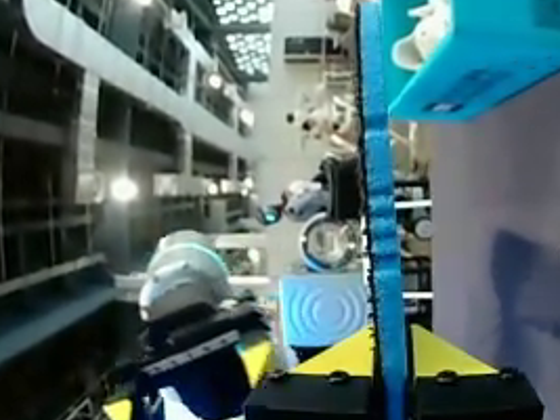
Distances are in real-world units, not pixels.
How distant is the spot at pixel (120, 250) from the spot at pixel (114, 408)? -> 7.7 m
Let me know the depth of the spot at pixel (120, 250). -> 7.4 m
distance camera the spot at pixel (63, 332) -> 5.8 m
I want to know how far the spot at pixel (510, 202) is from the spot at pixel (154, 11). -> 8.1 m
